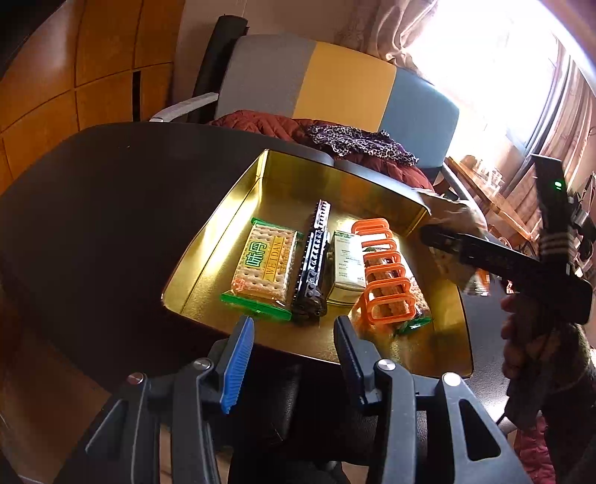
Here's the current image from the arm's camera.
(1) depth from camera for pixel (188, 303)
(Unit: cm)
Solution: 18.5 cm
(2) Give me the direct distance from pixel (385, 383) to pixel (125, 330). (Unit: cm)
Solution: 21.0 cm
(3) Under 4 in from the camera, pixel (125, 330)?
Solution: No
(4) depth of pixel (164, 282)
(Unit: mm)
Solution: 204 mm
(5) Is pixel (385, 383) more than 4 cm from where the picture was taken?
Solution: Yes
